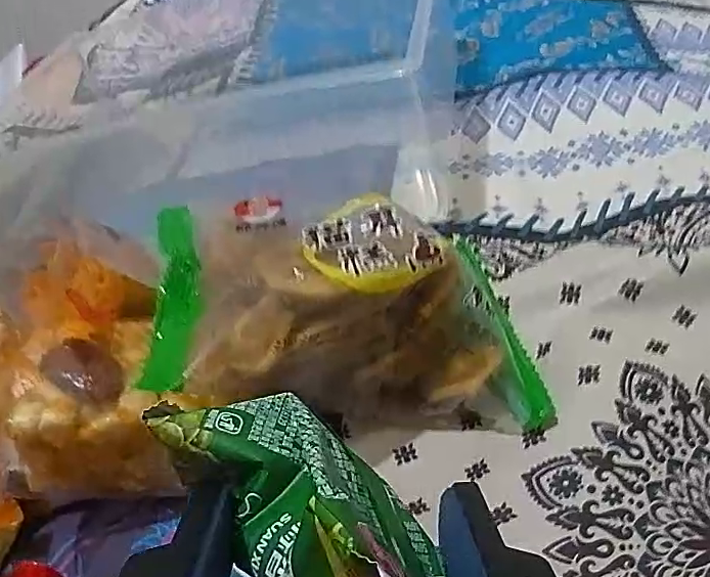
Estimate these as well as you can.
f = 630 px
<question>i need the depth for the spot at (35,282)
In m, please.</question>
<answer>approx. 0.197 metres</answer>
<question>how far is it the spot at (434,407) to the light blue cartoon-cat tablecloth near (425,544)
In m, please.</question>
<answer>light blue cartoon-cat tablecloth not visible</answer>
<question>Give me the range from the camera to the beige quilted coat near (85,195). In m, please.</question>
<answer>no beige quilted coat visible</answer>
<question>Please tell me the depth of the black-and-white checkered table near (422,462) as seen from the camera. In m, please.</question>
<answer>black-and-white checkered table not visible</answer>
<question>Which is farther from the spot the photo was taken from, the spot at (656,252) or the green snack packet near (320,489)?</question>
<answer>the spot at (656,252)</answer>
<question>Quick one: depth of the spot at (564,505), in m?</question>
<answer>approx. 0.136 metres</answer>
